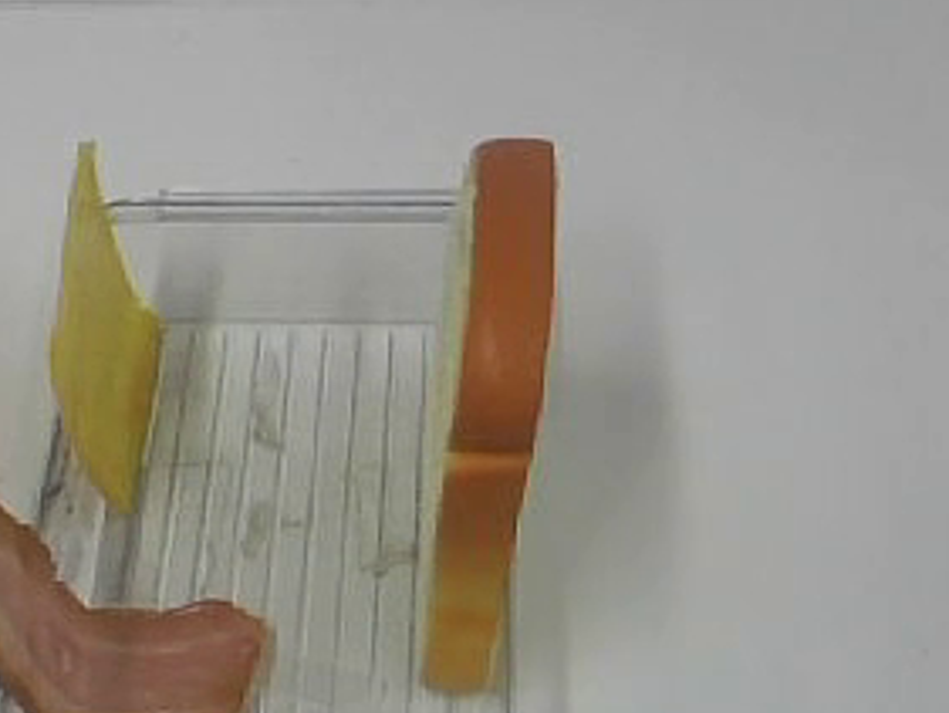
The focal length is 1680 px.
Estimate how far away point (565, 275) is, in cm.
55.8
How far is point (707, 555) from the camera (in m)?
0.494
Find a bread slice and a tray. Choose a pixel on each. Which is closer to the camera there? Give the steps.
Bread slice: at (498, 299), depth ~ 38.6 cm
Tray: at (288, 468), depth ~ 52.2 cm
Compare the depths: 38.6 < 52.2
Closer: bread slice
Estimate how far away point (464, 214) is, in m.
0.416
